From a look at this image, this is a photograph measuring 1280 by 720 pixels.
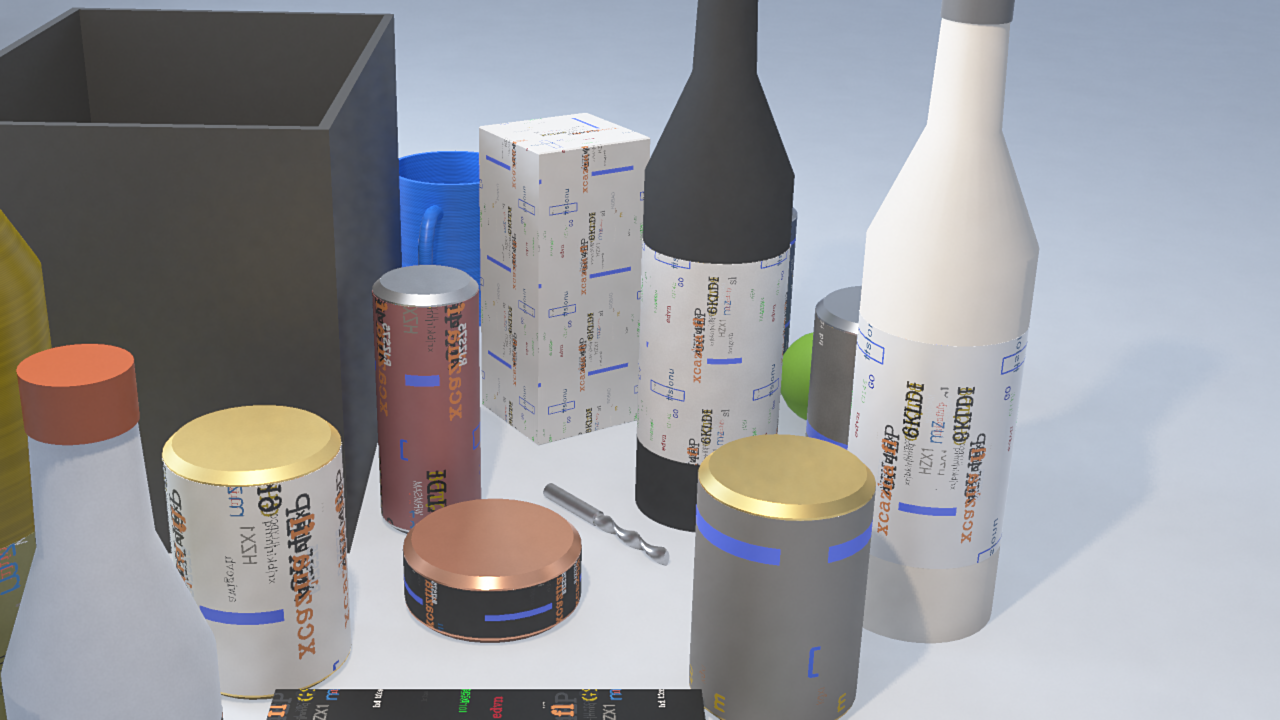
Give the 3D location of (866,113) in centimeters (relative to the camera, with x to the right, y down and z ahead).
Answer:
(25.1, -27.3, 172.5)

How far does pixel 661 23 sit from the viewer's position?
2202 millimetres

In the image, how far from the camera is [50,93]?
0.916 metres

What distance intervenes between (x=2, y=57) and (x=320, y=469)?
0.352 m

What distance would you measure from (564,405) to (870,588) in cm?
25.3

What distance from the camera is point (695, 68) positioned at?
76.0 centimetres

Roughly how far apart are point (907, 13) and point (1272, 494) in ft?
5.156

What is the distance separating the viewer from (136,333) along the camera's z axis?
74.1 cm

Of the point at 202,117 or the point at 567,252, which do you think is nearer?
the point at 567,252

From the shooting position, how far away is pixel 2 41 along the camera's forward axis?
1.958 m

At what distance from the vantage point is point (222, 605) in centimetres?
65.1

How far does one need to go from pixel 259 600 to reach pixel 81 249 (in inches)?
7.75

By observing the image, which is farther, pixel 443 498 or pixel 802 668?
pixel 443 498

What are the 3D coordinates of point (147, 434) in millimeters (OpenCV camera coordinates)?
(-241, 36, 762)

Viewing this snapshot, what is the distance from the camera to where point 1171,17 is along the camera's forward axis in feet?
7.772

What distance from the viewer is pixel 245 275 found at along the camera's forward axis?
0.733 meters

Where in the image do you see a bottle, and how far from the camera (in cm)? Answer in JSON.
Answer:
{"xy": [945, 346], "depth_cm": 67.3}

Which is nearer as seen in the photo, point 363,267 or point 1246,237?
point 363,267
